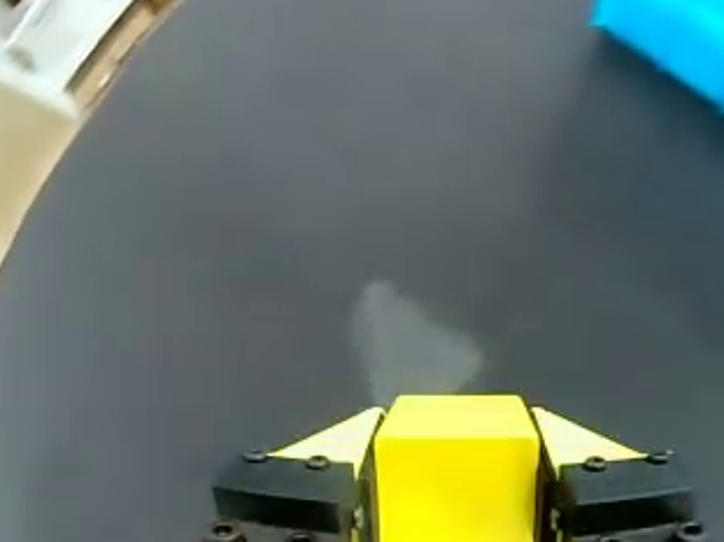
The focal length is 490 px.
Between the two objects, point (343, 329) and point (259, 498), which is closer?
point (259, 498)

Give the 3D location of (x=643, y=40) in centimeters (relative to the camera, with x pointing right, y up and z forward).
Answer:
(12.0, 10.1, 17.2)

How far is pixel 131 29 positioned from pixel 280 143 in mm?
1334

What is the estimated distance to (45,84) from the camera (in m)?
1.118

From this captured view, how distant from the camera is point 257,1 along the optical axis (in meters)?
0.248

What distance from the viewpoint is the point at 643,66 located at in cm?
18.4

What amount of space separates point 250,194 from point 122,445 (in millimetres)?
162

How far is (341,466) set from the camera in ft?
0.280

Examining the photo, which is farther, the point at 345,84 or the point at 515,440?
the point at 345,84

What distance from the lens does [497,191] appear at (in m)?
0.200

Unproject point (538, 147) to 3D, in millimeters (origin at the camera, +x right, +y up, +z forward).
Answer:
(75, 53, 196)

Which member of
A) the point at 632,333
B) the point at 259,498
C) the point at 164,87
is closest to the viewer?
the point at 259,498

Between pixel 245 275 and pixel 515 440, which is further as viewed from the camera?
pixel 245 275

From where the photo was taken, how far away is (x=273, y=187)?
0.230 metres

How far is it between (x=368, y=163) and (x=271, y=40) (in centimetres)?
9.5

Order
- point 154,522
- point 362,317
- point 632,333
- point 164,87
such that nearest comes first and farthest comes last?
point 632,333
point 362,317
point 154,522
point 164,87

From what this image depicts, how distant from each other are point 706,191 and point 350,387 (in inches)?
7.04

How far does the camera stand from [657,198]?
17.9 cm

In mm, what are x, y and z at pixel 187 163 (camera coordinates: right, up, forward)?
(-95, 55, 247)

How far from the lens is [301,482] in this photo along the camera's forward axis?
0.080 meters

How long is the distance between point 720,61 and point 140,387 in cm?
31.6

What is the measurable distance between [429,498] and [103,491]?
254 millimetres

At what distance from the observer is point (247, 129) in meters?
0.238
